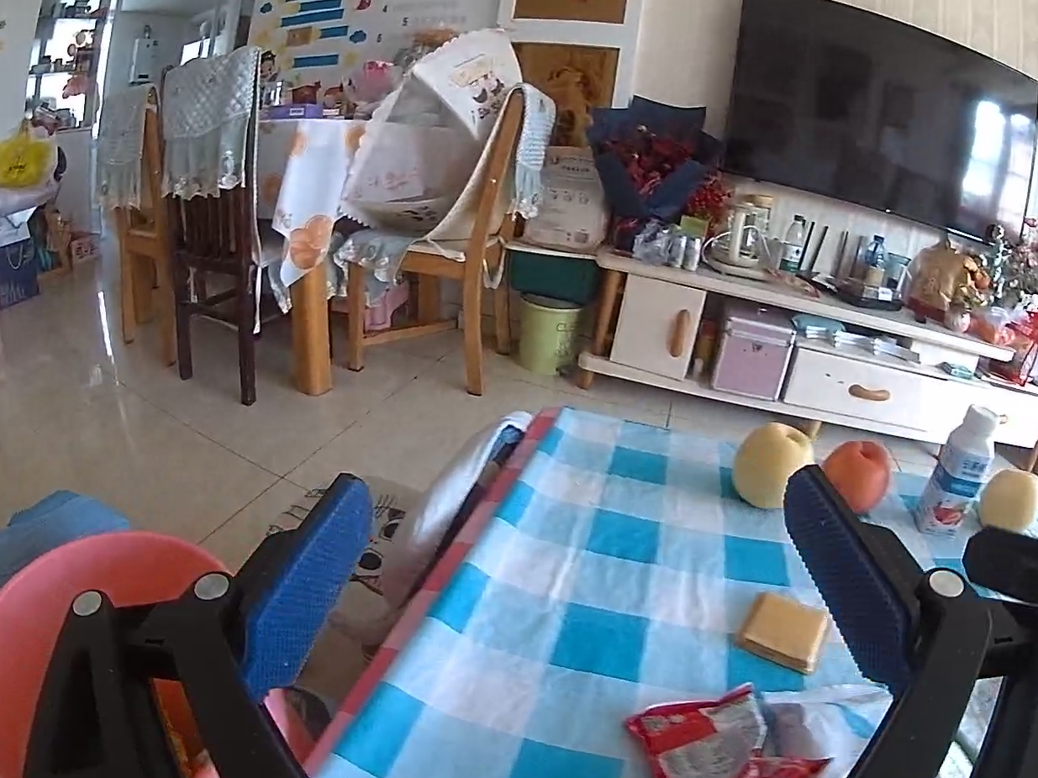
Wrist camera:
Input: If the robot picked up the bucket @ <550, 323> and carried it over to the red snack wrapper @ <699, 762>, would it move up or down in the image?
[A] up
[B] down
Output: [B]
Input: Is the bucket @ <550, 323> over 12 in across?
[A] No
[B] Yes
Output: [A]
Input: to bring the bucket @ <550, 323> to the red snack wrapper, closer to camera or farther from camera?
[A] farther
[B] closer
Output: [B]
